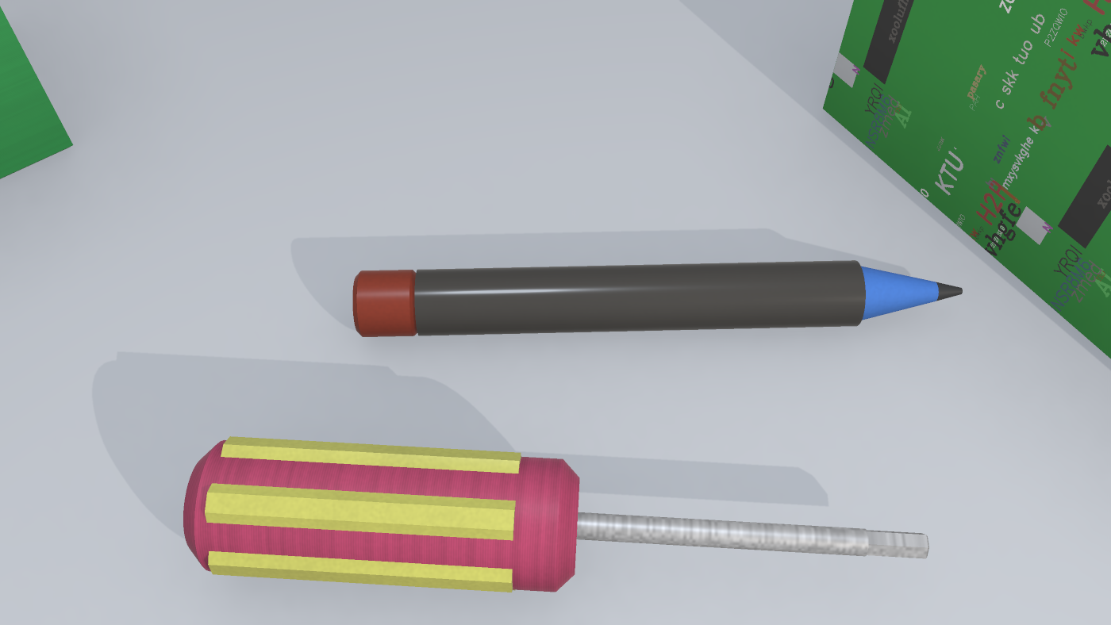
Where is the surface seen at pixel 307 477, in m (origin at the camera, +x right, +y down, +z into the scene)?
(-0.040, 0.027, 0.170)

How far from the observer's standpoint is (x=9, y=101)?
0.737 feet

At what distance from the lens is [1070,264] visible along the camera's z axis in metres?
0.207

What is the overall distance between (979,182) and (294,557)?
0.154m

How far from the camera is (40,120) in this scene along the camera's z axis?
23.2 cm

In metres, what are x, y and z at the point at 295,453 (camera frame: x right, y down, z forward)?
(-0.043, 0.023, 0.173)

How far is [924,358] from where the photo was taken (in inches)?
8.28

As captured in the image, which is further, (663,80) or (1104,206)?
(663,80)

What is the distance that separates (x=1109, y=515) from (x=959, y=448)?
0.091 ft

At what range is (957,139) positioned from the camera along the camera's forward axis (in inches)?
8.55

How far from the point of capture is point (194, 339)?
0.212m

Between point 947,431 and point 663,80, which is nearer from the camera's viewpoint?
point 947,431

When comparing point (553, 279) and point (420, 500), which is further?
point (553, 279)

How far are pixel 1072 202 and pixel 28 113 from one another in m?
0.217

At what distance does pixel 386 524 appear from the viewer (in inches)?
6.52

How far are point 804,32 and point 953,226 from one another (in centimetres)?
6.8

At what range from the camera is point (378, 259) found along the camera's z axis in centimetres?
22.4

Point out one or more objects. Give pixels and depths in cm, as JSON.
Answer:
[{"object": "screwdriver", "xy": [439, 518], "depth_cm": 16.5}]
